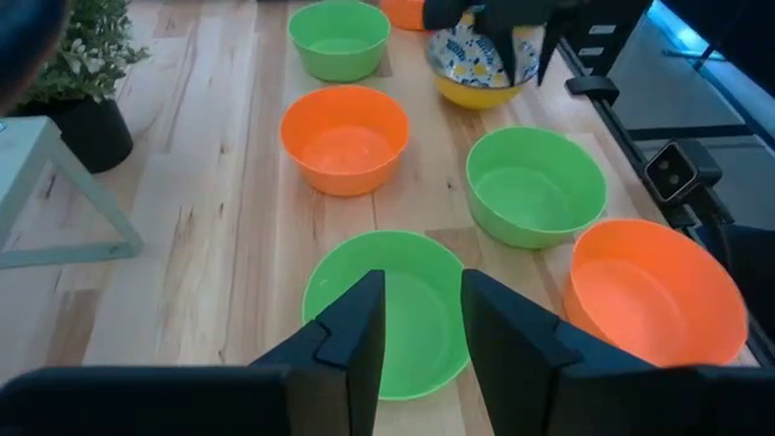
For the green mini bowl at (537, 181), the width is 12 centimetres.
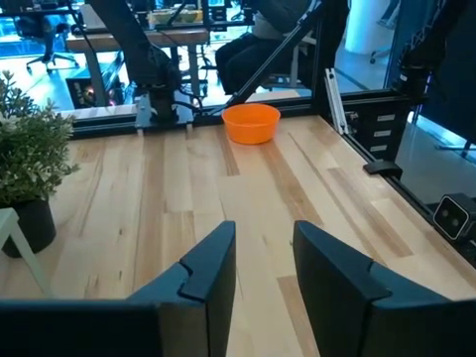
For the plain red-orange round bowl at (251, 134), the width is 10 centimetres.
